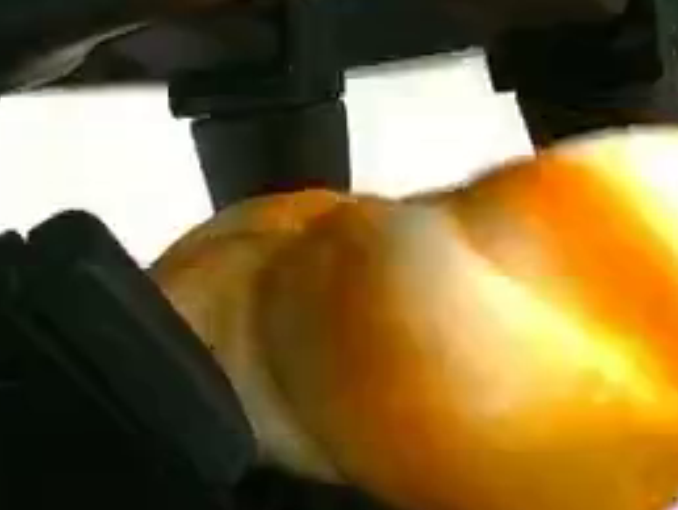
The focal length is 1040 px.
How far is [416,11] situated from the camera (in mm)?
481

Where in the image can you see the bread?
[505, 353]

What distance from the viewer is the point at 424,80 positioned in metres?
0.469

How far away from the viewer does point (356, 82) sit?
46.9 cm

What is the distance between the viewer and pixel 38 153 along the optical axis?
416 mm
